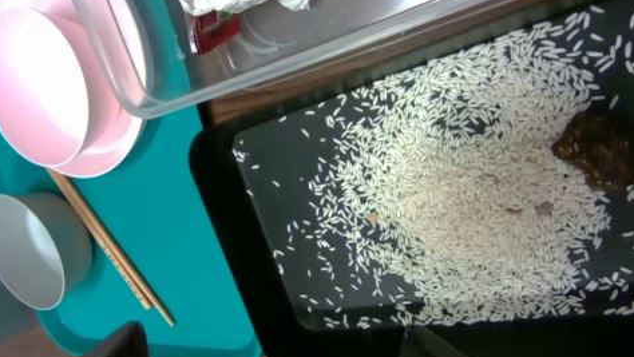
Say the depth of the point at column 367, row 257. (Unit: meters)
0.303 meters
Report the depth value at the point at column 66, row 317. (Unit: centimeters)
46.4 centimeters
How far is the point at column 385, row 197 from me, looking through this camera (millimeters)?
284 millimeters
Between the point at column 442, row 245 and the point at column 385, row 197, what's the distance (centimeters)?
4.6 centimeters
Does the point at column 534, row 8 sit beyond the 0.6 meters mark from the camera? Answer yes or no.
no
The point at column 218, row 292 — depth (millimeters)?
366 millimeters
